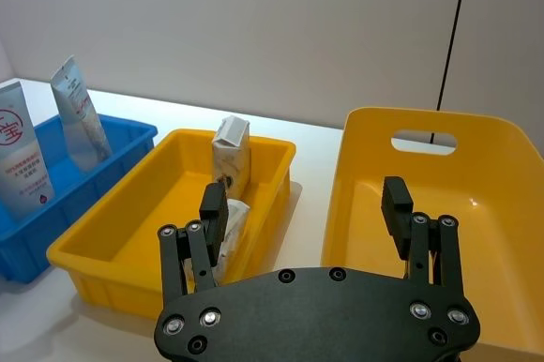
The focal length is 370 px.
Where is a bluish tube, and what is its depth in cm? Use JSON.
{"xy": [80, 114], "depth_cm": 44.8}
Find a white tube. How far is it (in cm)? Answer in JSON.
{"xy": [12, 160], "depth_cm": 38.2}
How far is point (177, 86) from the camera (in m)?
0.729
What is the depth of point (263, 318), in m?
0.108
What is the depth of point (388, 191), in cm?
17.4
